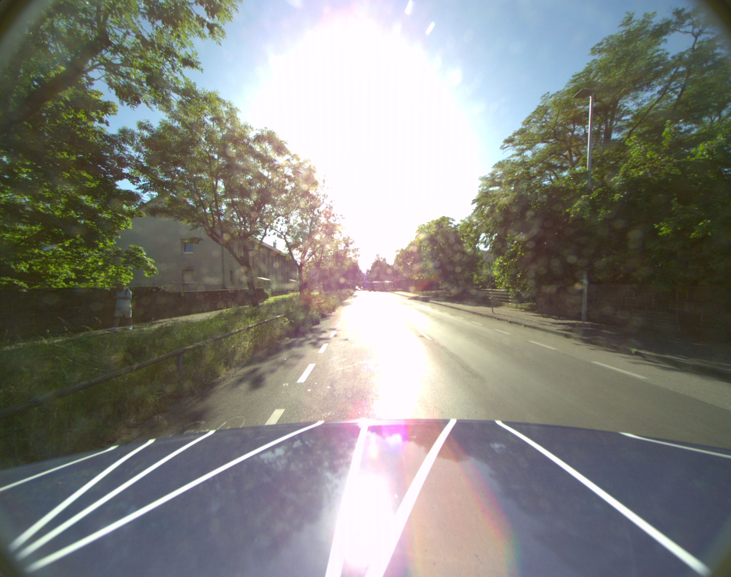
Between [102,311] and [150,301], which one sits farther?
[150,301]

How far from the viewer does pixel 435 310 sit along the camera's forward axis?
17.6 meters

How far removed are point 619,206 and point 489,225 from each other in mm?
4713

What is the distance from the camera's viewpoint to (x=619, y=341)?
7343mm

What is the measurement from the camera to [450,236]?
30.8 metres

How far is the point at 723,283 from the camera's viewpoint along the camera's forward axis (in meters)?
6.02

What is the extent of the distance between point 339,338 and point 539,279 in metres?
8.74

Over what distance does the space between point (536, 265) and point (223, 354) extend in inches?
471

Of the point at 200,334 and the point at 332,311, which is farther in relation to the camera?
the point at 332,311

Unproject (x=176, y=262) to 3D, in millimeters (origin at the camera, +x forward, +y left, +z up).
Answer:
(22929, 17032, 2547)

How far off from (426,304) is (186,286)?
2158 cm

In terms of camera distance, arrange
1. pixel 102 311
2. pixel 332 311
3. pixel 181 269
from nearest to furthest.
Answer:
pixel 102 311
pixel 332 311
pixel 181 269

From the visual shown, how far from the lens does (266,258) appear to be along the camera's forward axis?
118 ft

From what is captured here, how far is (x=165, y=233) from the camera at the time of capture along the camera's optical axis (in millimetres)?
22752

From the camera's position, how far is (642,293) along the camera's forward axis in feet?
26.2

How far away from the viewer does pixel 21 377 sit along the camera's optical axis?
125 inches

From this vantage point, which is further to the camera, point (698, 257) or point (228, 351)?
point (698, 257)

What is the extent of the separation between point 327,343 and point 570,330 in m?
8.51

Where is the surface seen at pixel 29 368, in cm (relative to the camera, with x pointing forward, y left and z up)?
(365, 479, -110)

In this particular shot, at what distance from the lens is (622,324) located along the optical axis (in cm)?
860

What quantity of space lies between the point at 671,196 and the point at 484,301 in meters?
13.8

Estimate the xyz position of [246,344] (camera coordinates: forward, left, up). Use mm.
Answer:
(6281, 2960, -1291)

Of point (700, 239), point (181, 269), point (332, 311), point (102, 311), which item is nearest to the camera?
point (700, 239)
